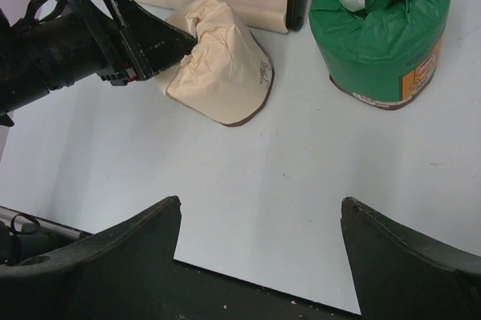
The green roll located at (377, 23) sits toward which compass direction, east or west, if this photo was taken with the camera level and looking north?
East.

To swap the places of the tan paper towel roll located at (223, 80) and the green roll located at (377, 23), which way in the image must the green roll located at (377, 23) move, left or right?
Left.

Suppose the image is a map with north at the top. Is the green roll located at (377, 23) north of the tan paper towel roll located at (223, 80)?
Yes.

